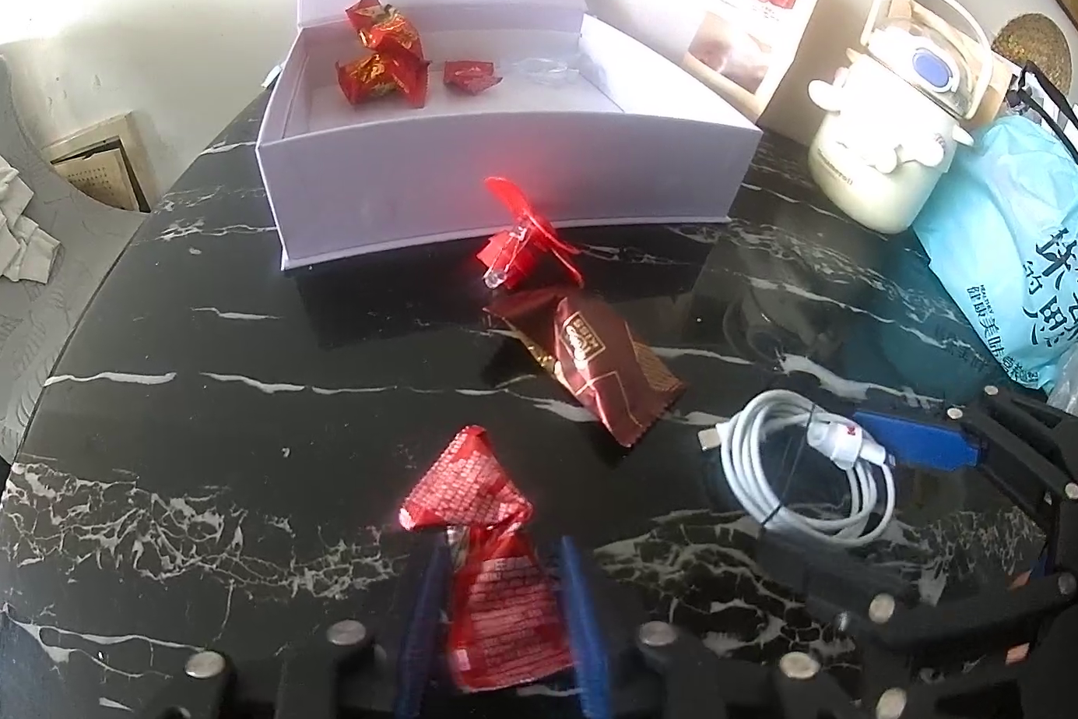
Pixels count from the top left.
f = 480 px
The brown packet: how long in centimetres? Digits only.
5.9
